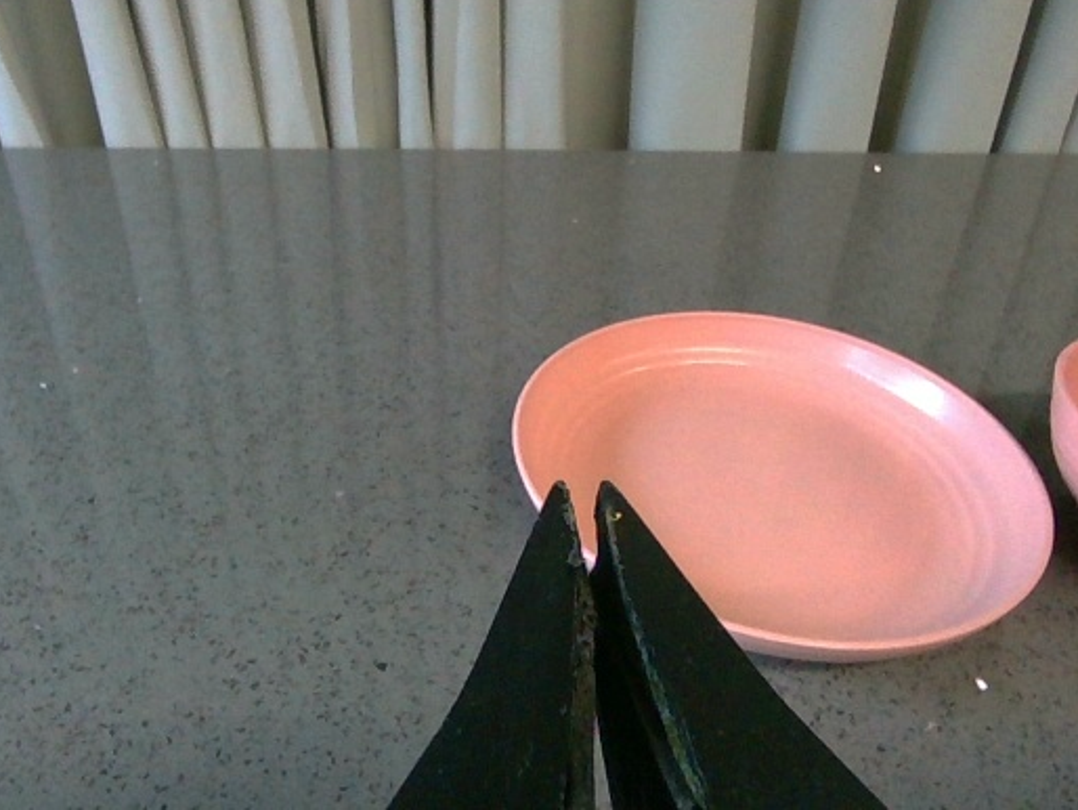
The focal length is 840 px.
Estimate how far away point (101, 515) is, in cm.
32.0
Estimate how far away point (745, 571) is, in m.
0.30
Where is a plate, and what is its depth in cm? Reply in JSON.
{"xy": [842, 504], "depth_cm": 32.4}
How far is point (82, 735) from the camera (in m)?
0.24
